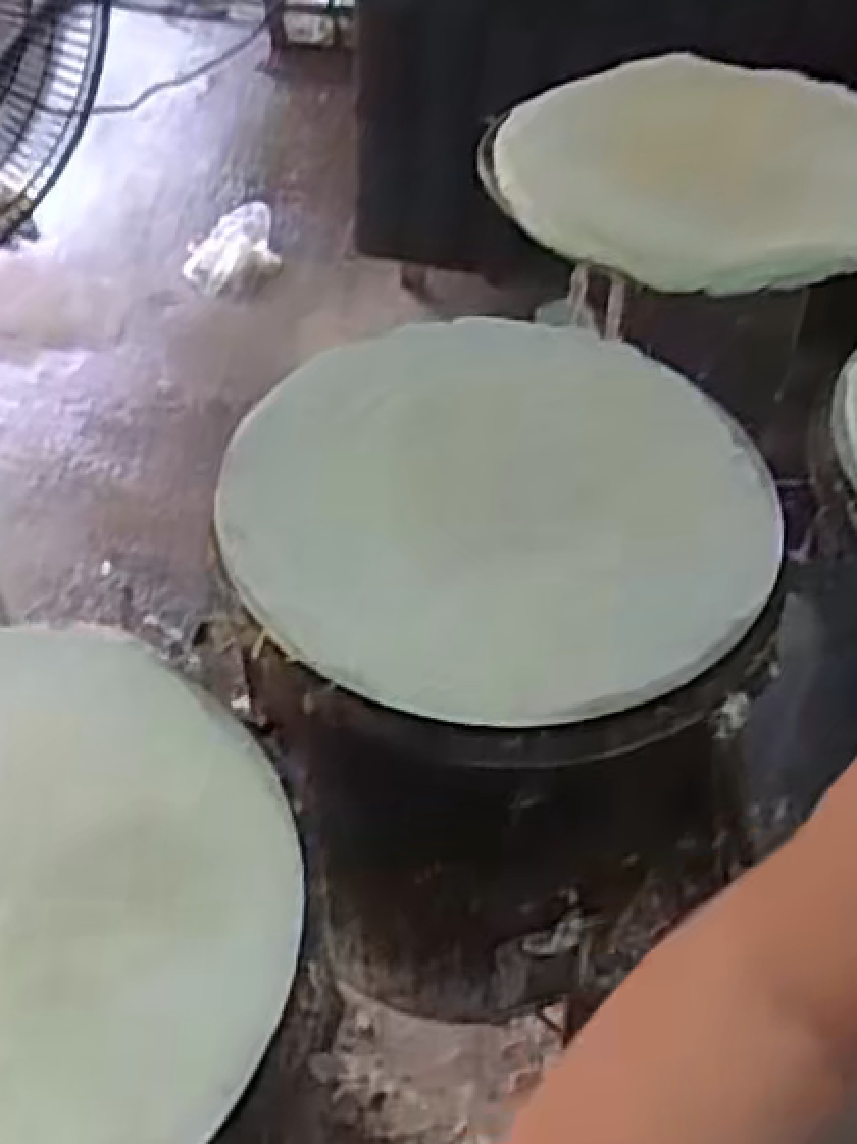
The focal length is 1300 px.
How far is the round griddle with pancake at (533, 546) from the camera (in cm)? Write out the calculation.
Edge pixels: (213, 521), (784, 525)
Real size ≈ 40.5 cm
Size in the image = √((784 - 213)² + (525 - 521)²) = 571 px
Depth = focal length · real size / size in the image = 1300 · 40.5 / 571 = 92.2 cm
